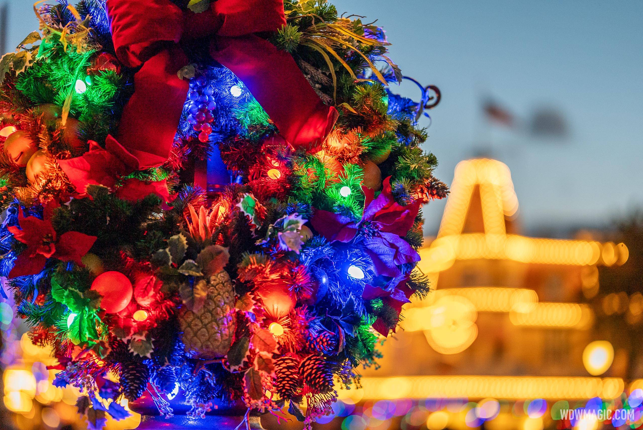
A gripper closing on the pineapple ornament at pixel (208,305) needs an opening of about nine centimetres.
By my estimate, the pine cone at pixel (287,376) is one hundred forty-two centimetres from the camera.
In the real world, the longest dimension of the pine cone at pixel (287,376) is about seven centimetres.
The width of the bow tail at pixel (277,89) is nine centimetres.
A grasp on the red apple ornament at pixel (113,291) requires a jaw opening of about seven centimetres.
Width-wise, the magenta poinsettia flower at pixel (376,229) comes in at twenty centimetres.
